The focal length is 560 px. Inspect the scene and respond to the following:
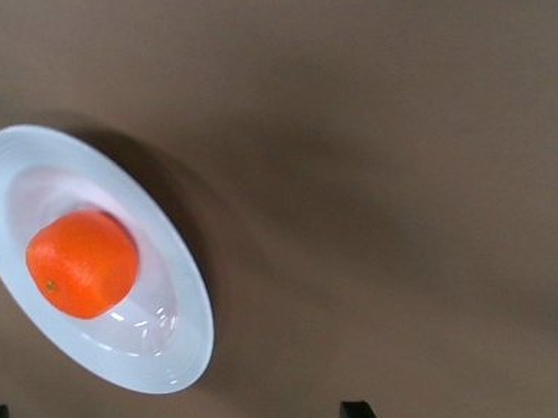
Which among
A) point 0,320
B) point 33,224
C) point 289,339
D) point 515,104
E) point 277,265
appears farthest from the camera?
point 0,320

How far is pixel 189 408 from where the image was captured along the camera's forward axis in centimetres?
46.5

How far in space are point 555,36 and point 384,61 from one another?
64 millimetres

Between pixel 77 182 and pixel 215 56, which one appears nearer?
pixel 215 56

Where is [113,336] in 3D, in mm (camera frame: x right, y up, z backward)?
(-130, -100, -425)

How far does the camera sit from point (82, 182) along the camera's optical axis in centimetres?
36.3

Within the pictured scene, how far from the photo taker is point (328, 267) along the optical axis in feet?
1.045

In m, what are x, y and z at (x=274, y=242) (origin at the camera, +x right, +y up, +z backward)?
(-0.003, -0.020, -0.328)

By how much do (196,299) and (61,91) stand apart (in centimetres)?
16.1

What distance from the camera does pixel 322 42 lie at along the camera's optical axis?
0.255 metres

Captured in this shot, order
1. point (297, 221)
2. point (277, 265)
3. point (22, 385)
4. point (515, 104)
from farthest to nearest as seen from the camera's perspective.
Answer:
point (22, 385) → point (277, 265) → point (297, 221) → point (515, 104)

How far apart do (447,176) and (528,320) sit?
0.081 metres

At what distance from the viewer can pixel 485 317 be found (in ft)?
0.945

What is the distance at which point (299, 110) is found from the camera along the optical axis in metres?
0.278

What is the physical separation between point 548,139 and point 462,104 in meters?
0.035

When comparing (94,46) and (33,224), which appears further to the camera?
(33,224)

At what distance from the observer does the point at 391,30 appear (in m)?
0.239

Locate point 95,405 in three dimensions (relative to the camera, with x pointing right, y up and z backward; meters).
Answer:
(-0.187, -0.202, -0.552)

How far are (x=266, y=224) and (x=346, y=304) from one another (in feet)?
0.214

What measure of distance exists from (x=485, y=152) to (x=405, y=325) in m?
0.111

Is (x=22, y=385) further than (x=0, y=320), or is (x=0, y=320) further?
(x=22, y=385)

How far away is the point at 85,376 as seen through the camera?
1.739 ft

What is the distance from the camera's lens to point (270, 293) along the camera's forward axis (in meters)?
0.351
